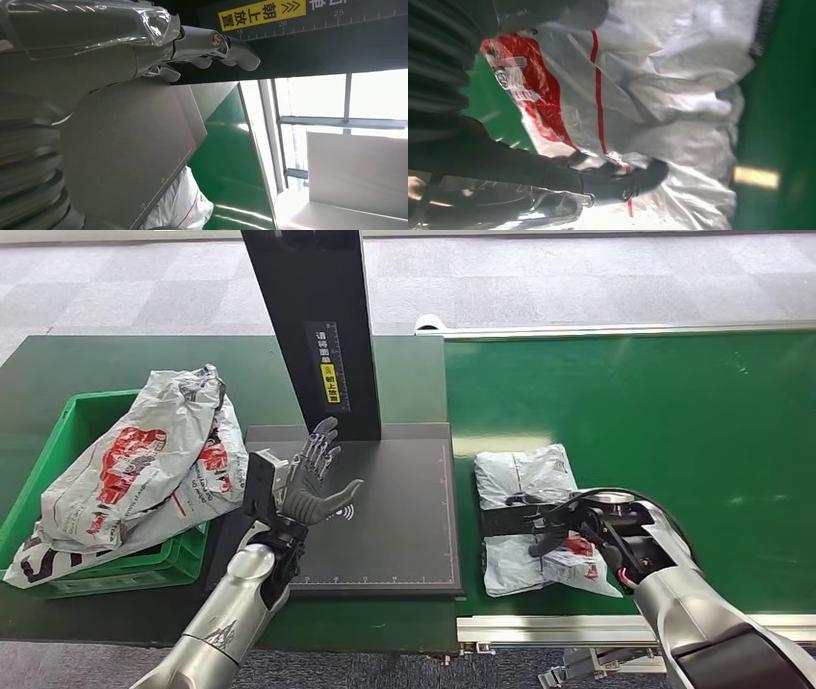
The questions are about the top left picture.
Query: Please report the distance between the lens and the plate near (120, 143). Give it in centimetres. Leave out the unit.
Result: 26.6
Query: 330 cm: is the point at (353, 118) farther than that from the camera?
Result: no
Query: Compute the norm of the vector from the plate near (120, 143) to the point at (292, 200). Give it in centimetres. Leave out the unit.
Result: 339.0
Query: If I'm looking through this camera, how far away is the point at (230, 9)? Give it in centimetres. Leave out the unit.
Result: 23.1
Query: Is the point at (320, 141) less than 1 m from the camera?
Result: no
